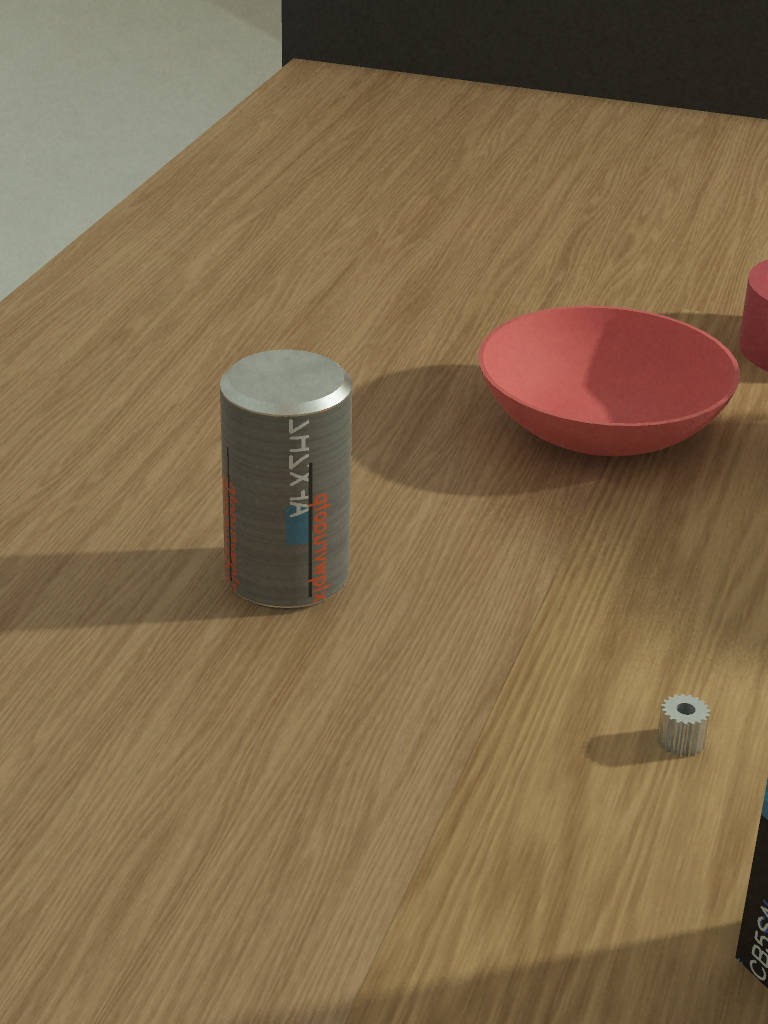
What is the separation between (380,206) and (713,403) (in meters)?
0.411

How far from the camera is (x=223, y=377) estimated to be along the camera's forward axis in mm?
893

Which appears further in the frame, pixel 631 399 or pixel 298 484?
pixel 631 399

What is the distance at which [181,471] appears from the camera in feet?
3.436

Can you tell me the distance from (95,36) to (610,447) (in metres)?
3.739

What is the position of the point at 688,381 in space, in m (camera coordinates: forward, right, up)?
(1.119, 0.190, 0.082)

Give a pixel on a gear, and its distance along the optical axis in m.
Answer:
[683,725], 0.828 m

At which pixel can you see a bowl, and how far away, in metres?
(607, 377), 1.142 metres

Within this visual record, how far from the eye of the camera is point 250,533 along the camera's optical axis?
35.71 inches

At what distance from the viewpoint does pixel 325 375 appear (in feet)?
2.928

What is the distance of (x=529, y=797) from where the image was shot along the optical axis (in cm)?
81.0

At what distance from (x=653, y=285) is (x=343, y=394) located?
468mm

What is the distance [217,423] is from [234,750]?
313 mm

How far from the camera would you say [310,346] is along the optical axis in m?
1.189

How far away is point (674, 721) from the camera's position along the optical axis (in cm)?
83.1

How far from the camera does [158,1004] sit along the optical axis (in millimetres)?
702

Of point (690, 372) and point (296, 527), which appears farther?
point (690, 372)

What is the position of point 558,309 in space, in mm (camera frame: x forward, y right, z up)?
(1143, 112, 129)

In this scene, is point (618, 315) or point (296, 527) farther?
point (618, 315)
